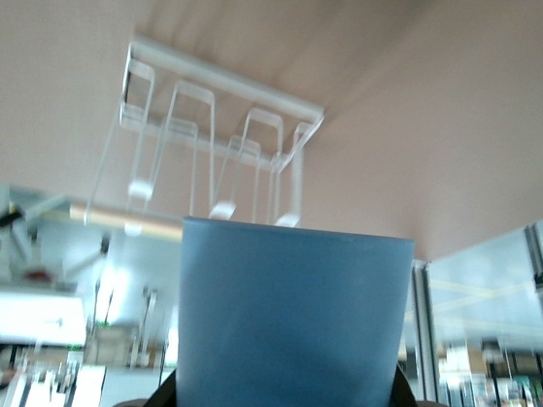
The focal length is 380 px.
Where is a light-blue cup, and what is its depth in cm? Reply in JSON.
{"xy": [291, 331], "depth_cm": 10.9}
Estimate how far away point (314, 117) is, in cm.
48.0
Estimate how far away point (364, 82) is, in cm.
43.0
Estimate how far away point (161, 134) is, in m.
0.515
